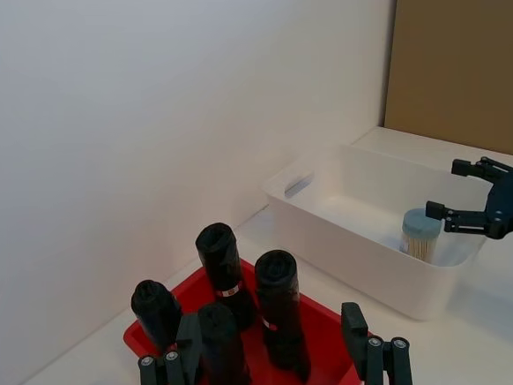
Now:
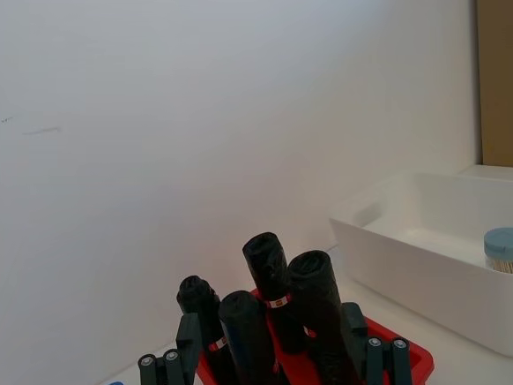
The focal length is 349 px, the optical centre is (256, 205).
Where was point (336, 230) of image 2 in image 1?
[273, 205]
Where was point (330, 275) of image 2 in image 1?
[296, 276]
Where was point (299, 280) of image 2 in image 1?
[269, 286]
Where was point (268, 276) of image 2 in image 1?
[224, 272]
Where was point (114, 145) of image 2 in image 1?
[19, 116]
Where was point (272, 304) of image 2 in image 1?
[225, 293]
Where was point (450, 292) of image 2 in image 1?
[380, 272]
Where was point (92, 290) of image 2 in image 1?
[4, 291]
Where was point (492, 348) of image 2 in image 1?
[405, 313]
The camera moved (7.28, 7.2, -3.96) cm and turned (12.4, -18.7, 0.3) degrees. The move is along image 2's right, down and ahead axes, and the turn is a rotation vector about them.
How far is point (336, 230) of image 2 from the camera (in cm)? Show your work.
In image 1: (273, 205)
Lens distortion: small
Corrected for the turn = (273, 205) rotated by (-12.4, 18.7, -0.3) degrees = (396, 285)
Shift in x = 396 - 336 = 60 px
Pixels from centre = 396 - 256 = 140 px
Depth = (focal length * move right - pixels from centre * move ahead) / shift = (349 * 7.28 - 140 * (-3.96)) / 60 = (2540.72 - (-554.4)) / 60 = 3095.12 / 60 = 51.6 cm
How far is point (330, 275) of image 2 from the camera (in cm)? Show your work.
In image 1: (296, 276)
Lens distortion: small
Corrected for the turn = (296, 276) rotated by (-12.4, 18.7, -0.3) degrees = (430, 372)
Shift in x = 430 - 330 = 100 px
Pixels from centre = 430 - 256 = 174 px
Depth = (focal length * move right - pixels from centre * move ahead) / shift = (349 * 7.28 - 174 * (-3.96)) / 100 = (2540.72 - (-689.04)) / 100 = 3229.76 / 100 = 32.3 cm
